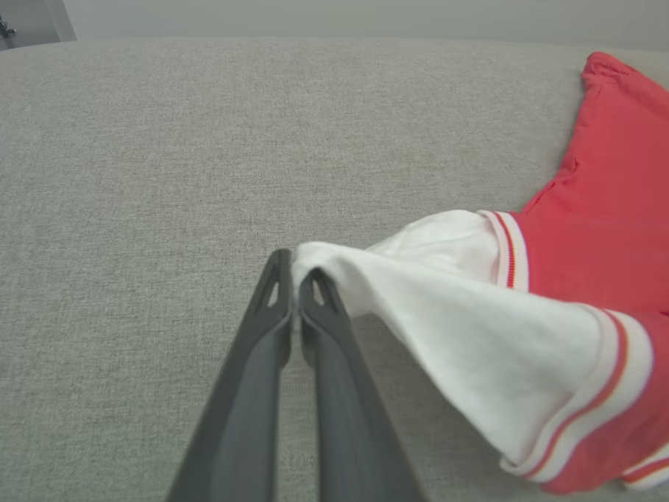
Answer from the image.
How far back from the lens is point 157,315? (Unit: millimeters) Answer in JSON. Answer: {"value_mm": 150}
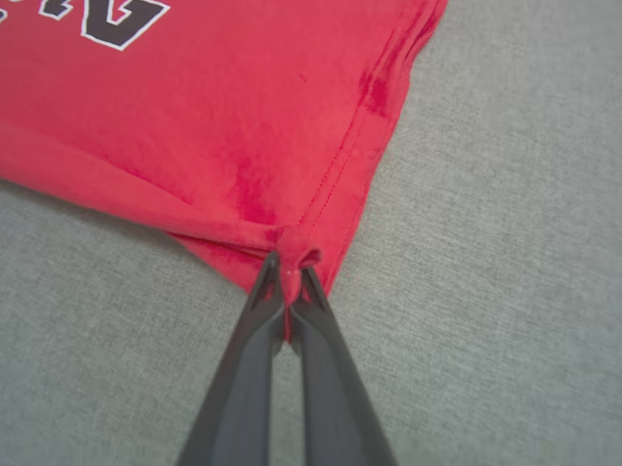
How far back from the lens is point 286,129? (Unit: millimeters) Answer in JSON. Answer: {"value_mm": 149}
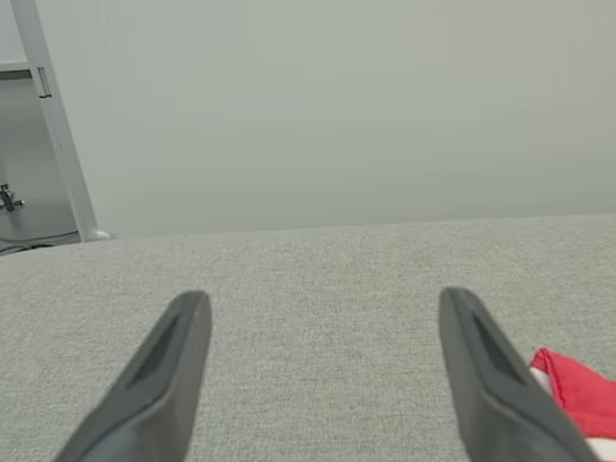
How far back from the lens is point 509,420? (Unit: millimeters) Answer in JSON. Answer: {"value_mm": 78}
